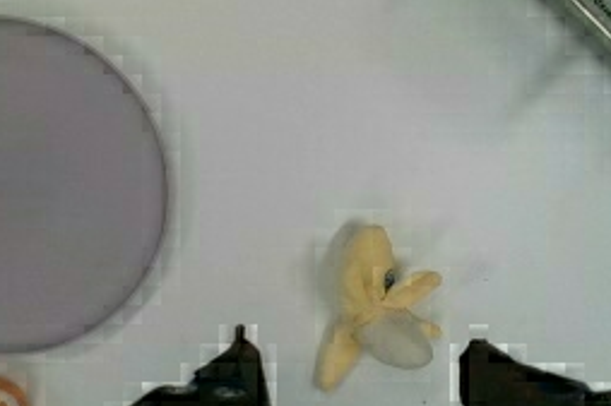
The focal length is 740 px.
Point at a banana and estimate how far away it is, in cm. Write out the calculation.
Position in the image: (366, 299)
Edges: (329, 305), (425, 316)
Apparent span = sqrt((425 - 329)**2 + (316 - 305)**2) = 97 px
Real span ~ 7.3 cm
Depth = focal length * real span / apparent span = 740 * 7.3 / 97 = 55.7 cm
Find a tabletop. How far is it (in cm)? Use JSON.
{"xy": [446, 114], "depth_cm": 57.2}
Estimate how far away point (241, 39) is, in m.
0.56
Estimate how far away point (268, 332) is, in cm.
55.5
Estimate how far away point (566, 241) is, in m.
0.57
